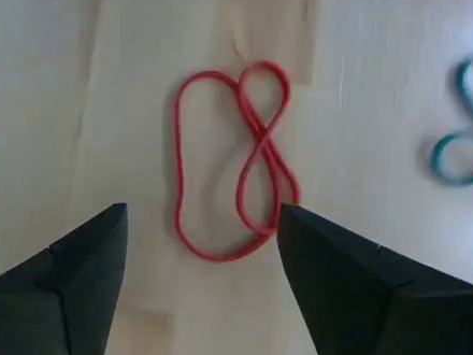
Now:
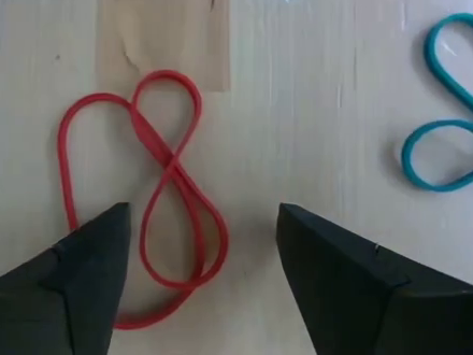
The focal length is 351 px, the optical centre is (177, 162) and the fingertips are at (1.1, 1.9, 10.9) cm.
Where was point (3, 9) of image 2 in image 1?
out of view
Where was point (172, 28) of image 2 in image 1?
[272, 29]
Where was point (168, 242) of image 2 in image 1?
[254, 197]
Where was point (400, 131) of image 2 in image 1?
[432, 137]
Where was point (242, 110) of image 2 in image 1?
[319, 102]
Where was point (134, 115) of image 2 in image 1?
[239, 94]
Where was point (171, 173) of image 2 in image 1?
[263, 145]
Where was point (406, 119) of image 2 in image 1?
[437, 129]
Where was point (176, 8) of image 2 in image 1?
[277, 14]
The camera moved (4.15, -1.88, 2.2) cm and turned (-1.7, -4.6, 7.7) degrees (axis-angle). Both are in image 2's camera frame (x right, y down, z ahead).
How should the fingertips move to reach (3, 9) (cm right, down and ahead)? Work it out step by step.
Match in image 1: out of view, so can't triangulate
Estimated depth ~ 10.6 cm
Right of the camera = (x - centre x) * depth / focal length = (3 - 177) * 10.6 / 351 = -5.3 cm
Down from the camera = (y - centre y) * depth / focal length = (9 - 162) * 10.6 / 351 = -4.6 cm
From the fingertips = (right, down, depth) - fingertips = (-5.3, -4.6, 10.6) - (1.1, 1.9, 10.9) = (-6.4, -6.5, -0.3) cm
Would the fingertips close on that exact spot? no
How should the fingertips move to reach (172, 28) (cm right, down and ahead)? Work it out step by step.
Match in image 1: (272, 29)
Lens distortion: small
Without the rotation = (272, 29) rotated by (1.7, 4.6, -7.7) degrees = (284, 0)
Shift in x = 284 - 172 = 112 px
Pixels from centre = 284 - 177 = 107 px
Depth = (focal length * move right - pixels from centre * move ahead) / shift = (351 * 4.15 - 107 * 2.2) / 112 = (1456.65 - 235.4) / 112 = 1221.25 / 112 = 10.9 cm
Right of the camera = (x - centre x) * depth / focal length = (172 - 177) * 10.9 / 351 = -0.2 cm
Down from the camera = (y - centre y) * depth / focal length = (28 - 162) * 10.9 / 351 = -4.2 cm
From the fingertips = (right, down, depth) - fingertips = (-0.2, -4.2, 10.9) - (1.1, 1.9, 10.9) = (-1.3, -6.1, 0.0) cm
Would the fingertips close on that exact spot? no
